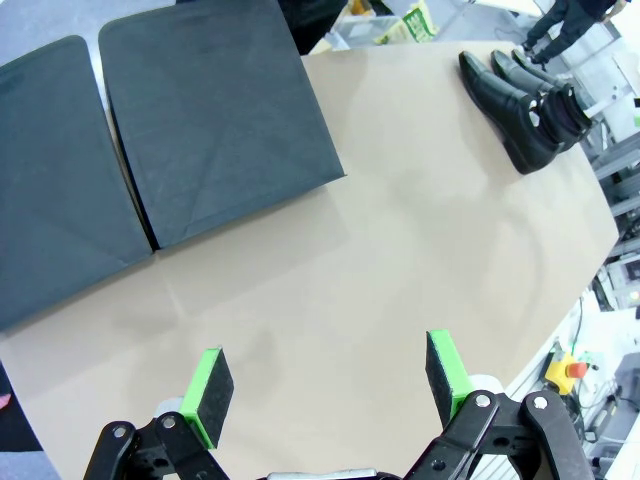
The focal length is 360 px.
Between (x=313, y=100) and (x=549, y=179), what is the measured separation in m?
0.555

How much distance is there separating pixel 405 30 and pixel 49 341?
1970 mm

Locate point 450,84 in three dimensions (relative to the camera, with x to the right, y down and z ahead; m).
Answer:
(0.240, -0.302, 0.603)

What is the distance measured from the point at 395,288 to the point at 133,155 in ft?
1.121

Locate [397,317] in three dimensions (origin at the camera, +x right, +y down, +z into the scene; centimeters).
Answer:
(9.6, 9.0, 44.7)

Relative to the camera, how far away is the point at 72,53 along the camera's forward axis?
263 mm

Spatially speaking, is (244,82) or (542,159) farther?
(542,159)

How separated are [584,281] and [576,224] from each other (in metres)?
0.126

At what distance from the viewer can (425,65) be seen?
0.591 metres

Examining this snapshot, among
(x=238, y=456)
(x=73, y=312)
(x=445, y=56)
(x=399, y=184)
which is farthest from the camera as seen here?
(x=445, y=56)

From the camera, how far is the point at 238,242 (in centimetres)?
40.1

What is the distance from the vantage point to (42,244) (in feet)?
0.849

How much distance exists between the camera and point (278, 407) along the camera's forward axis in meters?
0.371

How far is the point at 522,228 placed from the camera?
1.889 ft

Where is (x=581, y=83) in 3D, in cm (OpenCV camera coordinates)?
(248.1, -155.6, 257.6)

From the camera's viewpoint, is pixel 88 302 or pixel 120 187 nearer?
pixel 120 187

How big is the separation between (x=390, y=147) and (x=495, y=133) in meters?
0.263

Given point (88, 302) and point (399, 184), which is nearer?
point (88, 302)

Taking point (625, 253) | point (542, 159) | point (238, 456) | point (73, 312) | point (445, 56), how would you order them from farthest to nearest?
point (625, 253) → point (445, 56) → point (542, 159) → point (238, 456) → point (73, 312)

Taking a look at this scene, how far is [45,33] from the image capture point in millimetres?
1142

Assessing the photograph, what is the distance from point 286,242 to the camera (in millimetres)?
421

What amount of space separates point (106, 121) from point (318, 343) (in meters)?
0.325

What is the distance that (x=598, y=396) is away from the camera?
744mm
